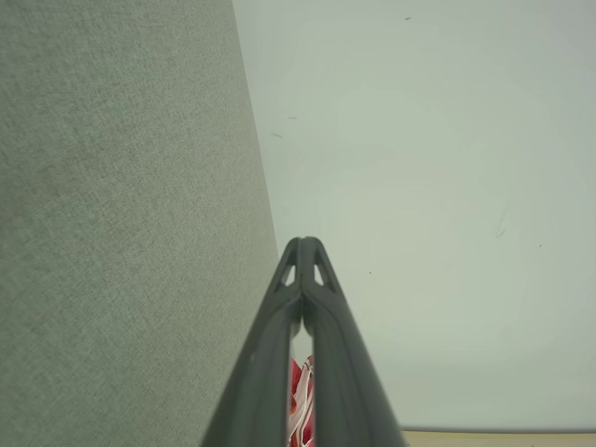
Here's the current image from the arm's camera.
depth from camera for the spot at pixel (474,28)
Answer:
Approximately 463mm
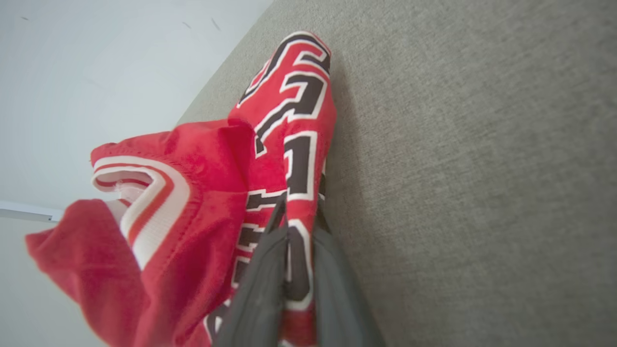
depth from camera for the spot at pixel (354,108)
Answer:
Approximately 111mm
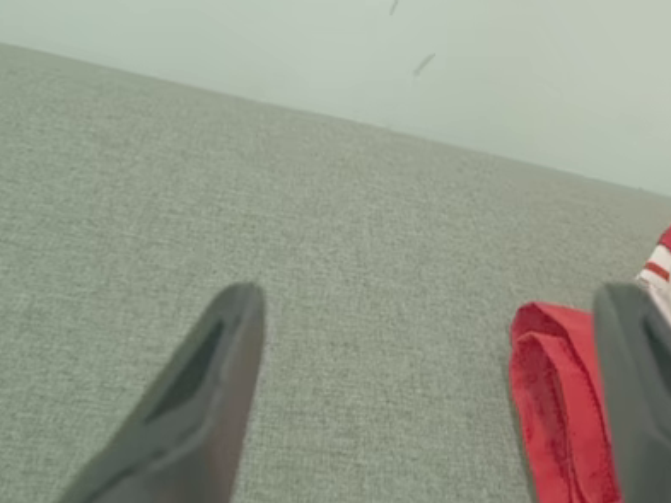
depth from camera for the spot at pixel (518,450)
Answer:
Approximately 262mm
